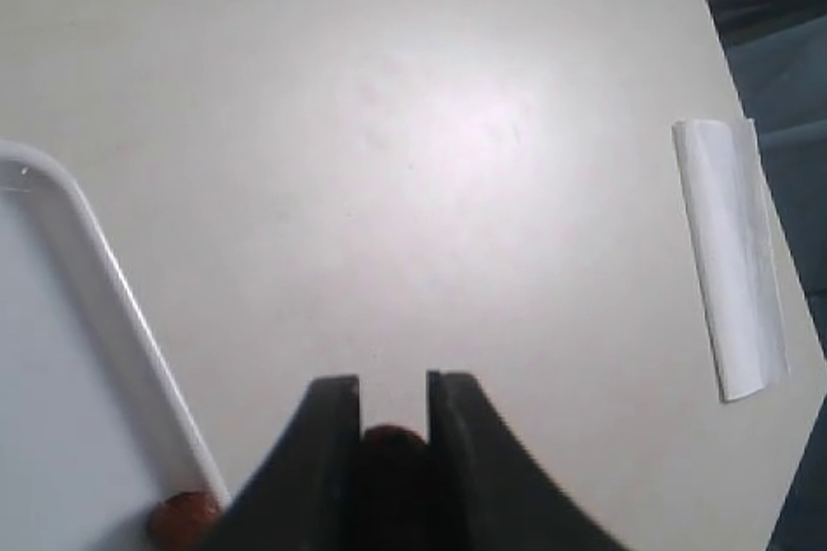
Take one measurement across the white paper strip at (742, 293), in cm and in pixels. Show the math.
Real size ≈ 23.9 cm
Endpoints: (712, 121), (759, 389)
Size in pixels = √((759 - 712)² + (389 - 121)²) = 272 px
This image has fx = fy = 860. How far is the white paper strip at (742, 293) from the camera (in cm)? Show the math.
Distance from the camera = focal length · real size / size in pixels = 860 · 23.9 / 272 = 75.6 cm
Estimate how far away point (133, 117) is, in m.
0.346
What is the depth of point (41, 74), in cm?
32.0
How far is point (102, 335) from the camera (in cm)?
31.5
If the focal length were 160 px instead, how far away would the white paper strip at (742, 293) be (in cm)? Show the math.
Distance from the camera = focal length · real size / size in pixels = 160 · 23.9 / 272 = 14.1 cm
